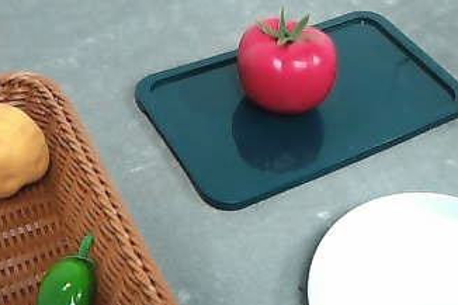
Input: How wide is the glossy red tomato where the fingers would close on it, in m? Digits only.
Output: 0.08
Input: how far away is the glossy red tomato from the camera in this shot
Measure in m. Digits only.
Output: 0.50
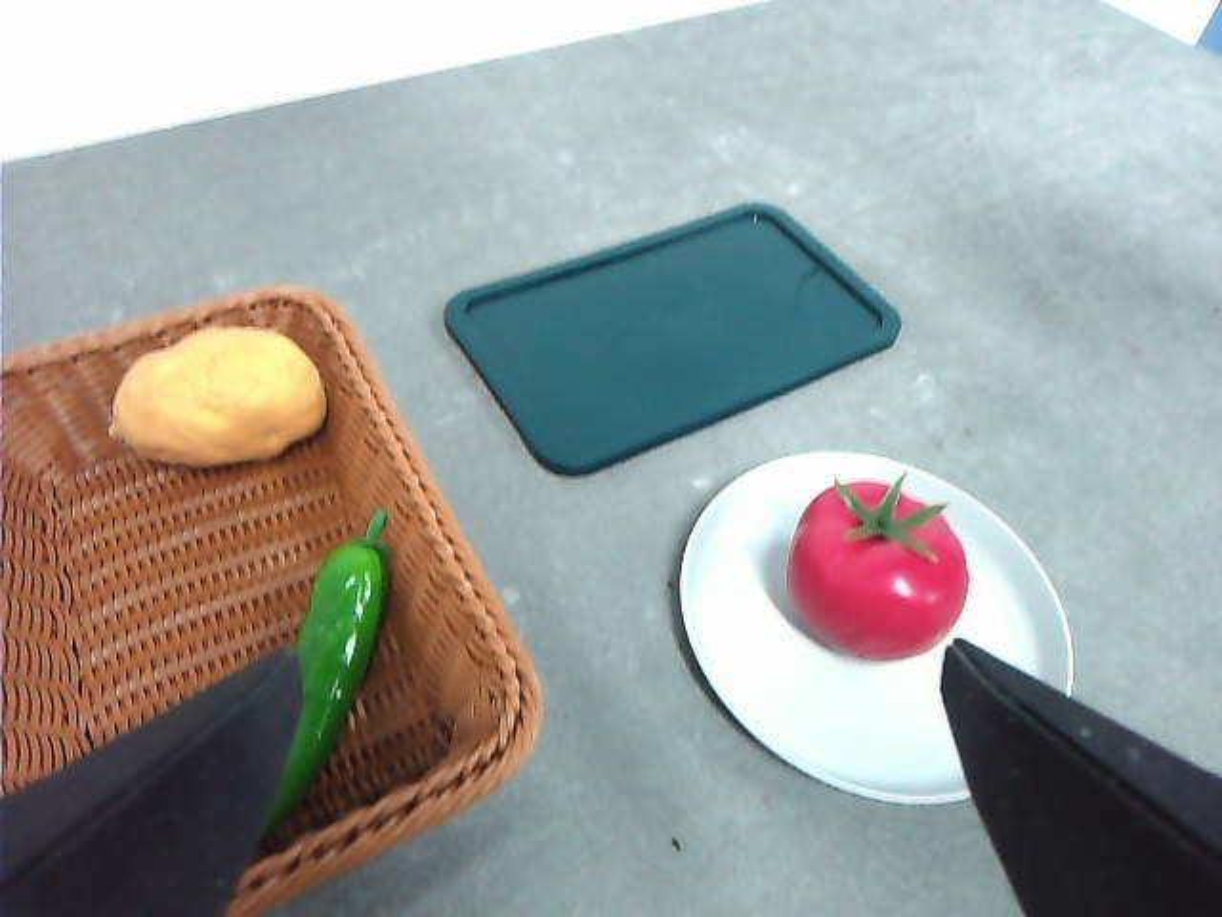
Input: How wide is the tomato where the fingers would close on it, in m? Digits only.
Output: 0.08
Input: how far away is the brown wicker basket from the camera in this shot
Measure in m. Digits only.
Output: 0.41
